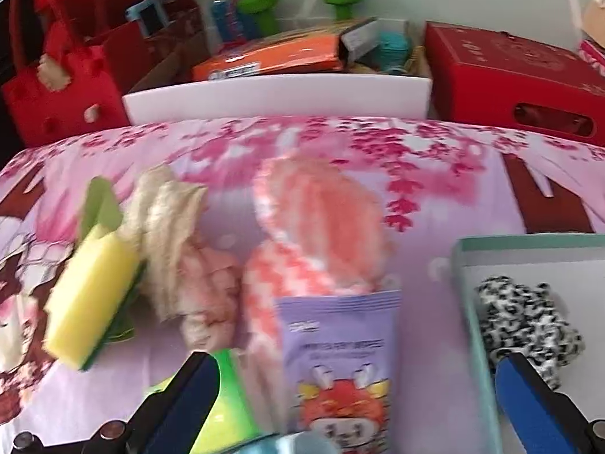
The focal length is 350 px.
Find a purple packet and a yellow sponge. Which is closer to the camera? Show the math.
Purple packet: at (339, 341), depth ~ 17.5 cm
Yellow sponge: at (89, 292), depth ~ 14.4 cm
Compare the depths: 14.4 < 17.5
Closer: yellow sponge
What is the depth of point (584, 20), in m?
0.500
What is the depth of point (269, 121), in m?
0.378
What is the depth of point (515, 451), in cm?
16.9
